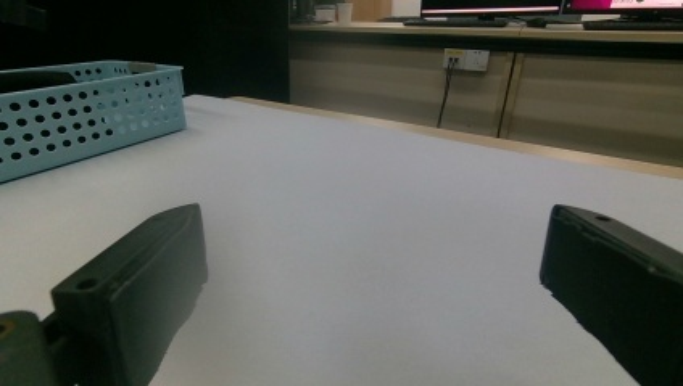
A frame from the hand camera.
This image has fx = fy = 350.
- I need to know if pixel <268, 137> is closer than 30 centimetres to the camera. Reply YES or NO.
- NO
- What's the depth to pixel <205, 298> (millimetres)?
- That's 211 millimetres.
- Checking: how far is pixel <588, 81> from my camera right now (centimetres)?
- It's about 123.1 centimetres away.
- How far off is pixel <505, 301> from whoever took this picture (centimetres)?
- I'd estimate 20.7 centimetres.
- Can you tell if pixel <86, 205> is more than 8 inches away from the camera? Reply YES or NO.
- YES
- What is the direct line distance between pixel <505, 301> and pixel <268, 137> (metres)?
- 0.348 metres or so.
